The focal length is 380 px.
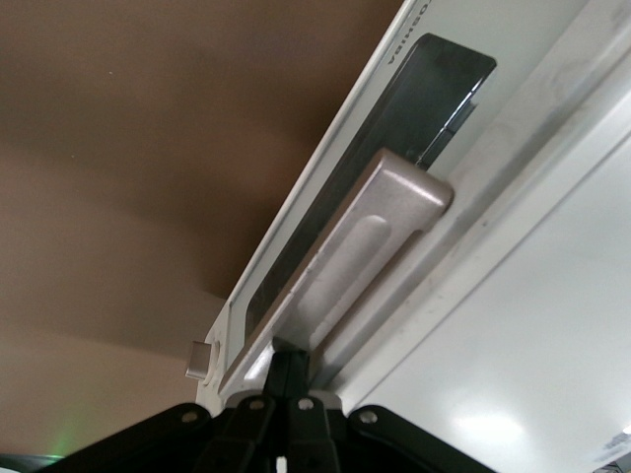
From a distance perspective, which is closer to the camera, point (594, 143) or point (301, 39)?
point (594, 143)

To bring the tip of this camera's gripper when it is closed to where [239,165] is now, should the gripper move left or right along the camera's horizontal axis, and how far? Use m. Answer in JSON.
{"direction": "left", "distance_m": 0.055}

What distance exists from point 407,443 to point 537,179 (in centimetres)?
7.6

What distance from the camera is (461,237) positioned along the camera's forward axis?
0.380 ft

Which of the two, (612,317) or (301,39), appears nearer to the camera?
(612,317)

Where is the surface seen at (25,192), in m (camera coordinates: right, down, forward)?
(-0.228, -0.034, 0.291)

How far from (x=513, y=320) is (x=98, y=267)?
34.0 cm

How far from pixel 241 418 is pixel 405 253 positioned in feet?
0.235

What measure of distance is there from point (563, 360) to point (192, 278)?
0.307 metres

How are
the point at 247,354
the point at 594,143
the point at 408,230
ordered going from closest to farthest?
the point at 594,143
the point at 408,230
the point at 247,354

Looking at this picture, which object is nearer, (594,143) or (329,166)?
(594,143)

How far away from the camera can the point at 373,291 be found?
0.443ft

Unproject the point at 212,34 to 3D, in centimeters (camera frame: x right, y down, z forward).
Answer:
(-7.1, -13.3, 24.8)

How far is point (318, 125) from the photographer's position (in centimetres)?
29.5

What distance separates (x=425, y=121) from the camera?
17.7cm

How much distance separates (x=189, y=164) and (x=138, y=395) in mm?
323

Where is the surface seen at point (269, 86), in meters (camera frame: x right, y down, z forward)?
(-0.036, -0.109, 0.272)

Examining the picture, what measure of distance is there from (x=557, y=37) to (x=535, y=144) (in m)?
0.042

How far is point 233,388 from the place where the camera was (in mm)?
168

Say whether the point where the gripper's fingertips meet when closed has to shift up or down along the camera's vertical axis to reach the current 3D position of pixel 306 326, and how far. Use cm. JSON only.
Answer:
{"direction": "up", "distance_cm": 1.9}

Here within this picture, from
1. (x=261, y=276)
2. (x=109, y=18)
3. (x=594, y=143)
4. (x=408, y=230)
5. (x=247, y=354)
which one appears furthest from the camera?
(x=261, y=276)

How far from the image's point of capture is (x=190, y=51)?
25.2 cm

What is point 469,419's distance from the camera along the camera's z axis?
0.169m

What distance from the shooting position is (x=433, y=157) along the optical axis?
158mm

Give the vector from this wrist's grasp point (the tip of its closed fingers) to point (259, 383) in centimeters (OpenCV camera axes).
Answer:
(-1.6, 1.0, 0.8)

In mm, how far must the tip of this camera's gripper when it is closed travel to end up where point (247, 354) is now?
21

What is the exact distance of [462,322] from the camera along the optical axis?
0.130 m
